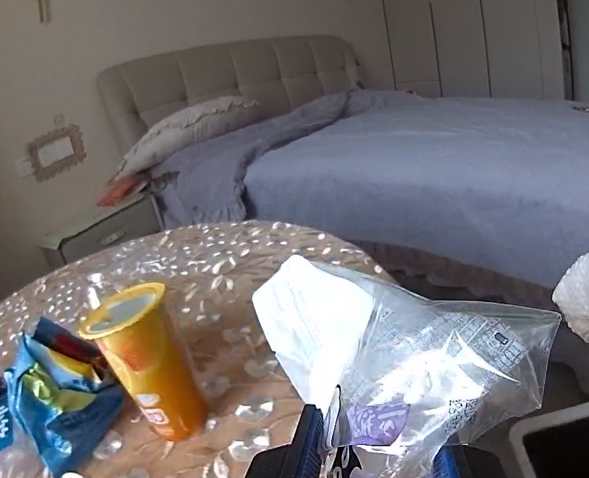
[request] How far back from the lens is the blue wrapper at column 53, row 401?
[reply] 216 mm
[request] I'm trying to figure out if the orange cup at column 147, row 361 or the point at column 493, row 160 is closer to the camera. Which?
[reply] the orange cup at column 147, row 361
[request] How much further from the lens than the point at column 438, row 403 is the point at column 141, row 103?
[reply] 1745 mm
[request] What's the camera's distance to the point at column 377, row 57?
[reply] 3296 mm
